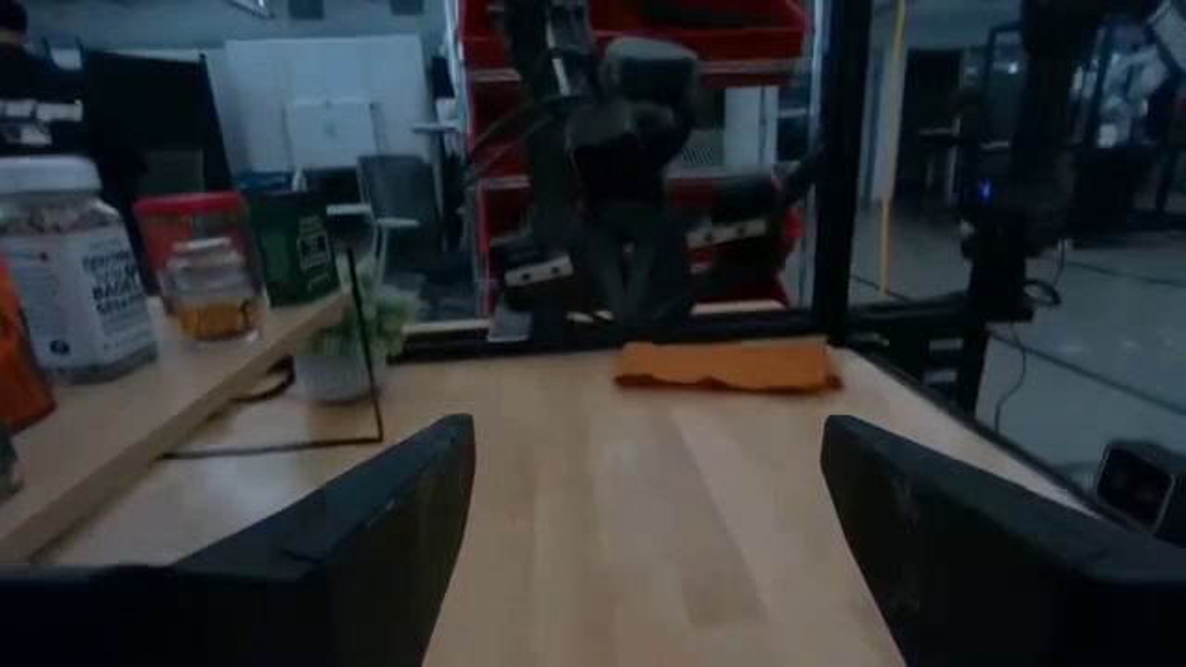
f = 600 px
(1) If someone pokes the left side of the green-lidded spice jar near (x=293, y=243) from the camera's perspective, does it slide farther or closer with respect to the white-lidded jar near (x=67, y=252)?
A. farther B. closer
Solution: A.
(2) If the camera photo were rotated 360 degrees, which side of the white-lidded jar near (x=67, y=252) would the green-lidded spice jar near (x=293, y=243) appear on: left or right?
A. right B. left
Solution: A.
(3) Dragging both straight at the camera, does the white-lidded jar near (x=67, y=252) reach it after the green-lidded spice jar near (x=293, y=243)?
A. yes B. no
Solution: B.
